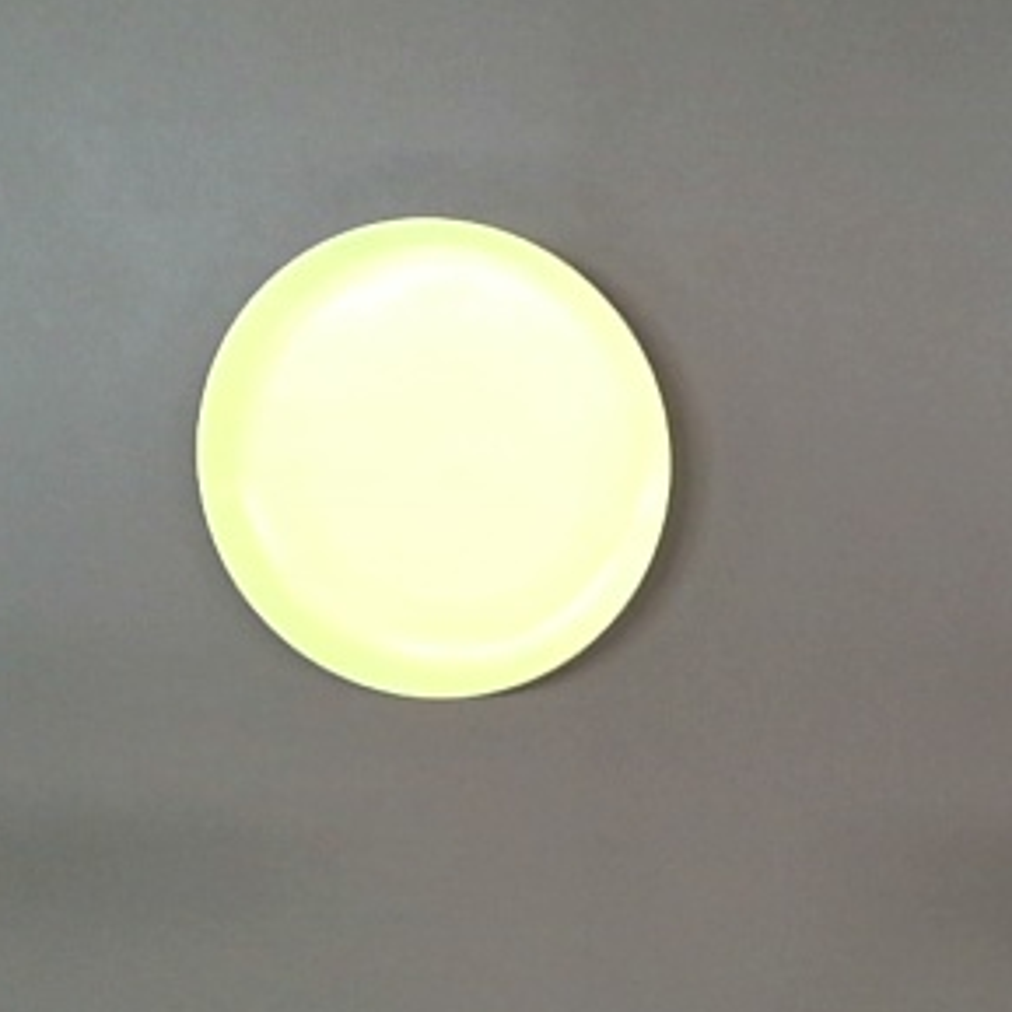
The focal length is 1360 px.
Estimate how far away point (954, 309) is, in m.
0.521
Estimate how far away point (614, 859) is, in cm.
55.7
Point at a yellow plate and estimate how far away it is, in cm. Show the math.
Pixel: (439, 463)
Opposite edges: (262, 287), (604, 628)
Size in pixels = √((604 - 262)² + (628 - 287)²) = 483 px
True size ≈ 18.7 cm
Distance = focal length · true size / size in pixels = 1360 · 18.7 / 483 = 52.7 cm
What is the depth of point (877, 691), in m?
0.541
